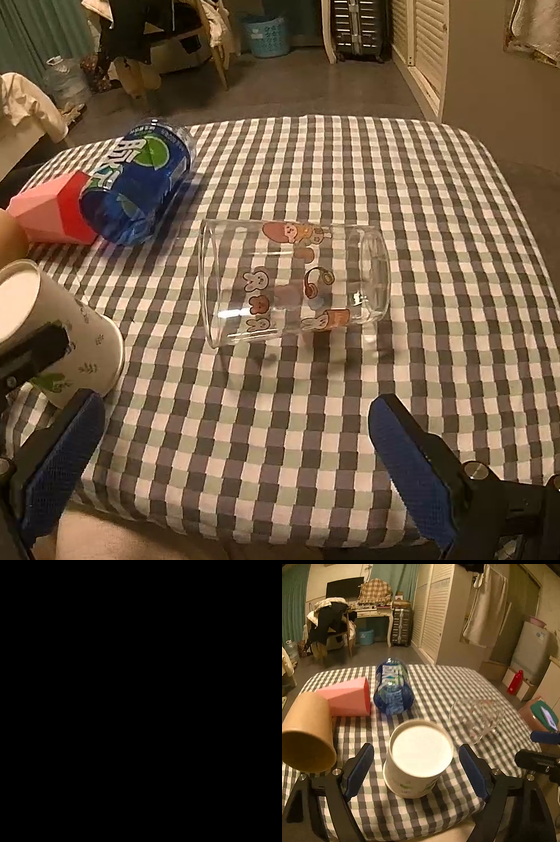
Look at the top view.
1. depth from camera for the blue bottle @ x=140, y=180
Answer in a sentence.
From where the picture was taken, the blue bottle @ x=140, y=180 is about 24.5cm away.
2. Compare the depth of the pink cup @ x=54, y=209 and the spot at x=418, y=326; which is closer to the camera? Answer in a sentence.
Comparing the pink cup @ x=54, y=209 with the spot at x=418, y=326, the nearer to the camera is the spot at x=418, y=326.
3. What is the depth value of the spot at x=152, y=486? Answer in a sentence.
The estimated depth of the spot at x=152, y=486 from the camera is 15.6cm.
4. camera to the spot at x=365, y=227 distance pls
Tell me briefly.
The scene depth at the spot at x=365, y=227 is 19.4cm.
5. Looking at this photo, what's the depth of the spot at x=248, y=113? Answer in a sentence.
Judging by eye, the spot at x=248, y=113 is 154.4cm from the camera.
